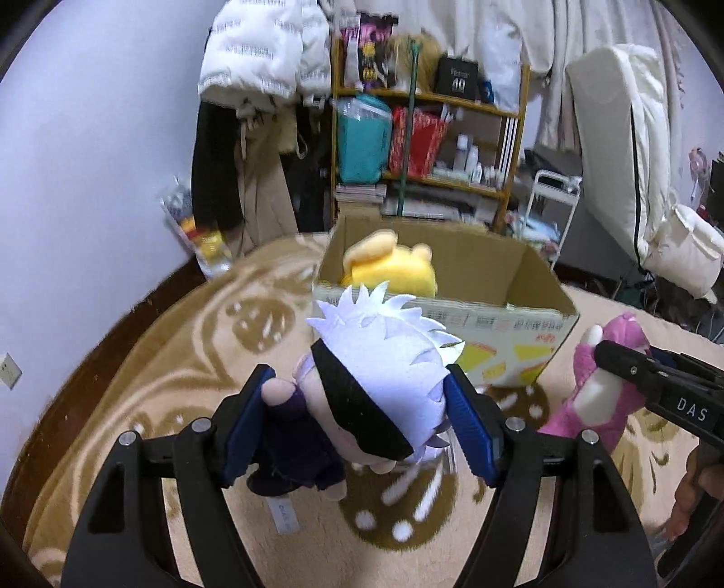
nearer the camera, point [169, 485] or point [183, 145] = point [169, 485]
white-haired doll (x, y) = [385, 362]
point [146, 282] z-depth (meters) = 0.883
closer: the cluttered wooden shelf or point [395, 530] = point [395, 530]
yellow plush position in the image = [388, 267]
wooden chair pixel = No wooden chair in view
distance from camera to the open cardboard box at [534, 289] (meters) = 0.286
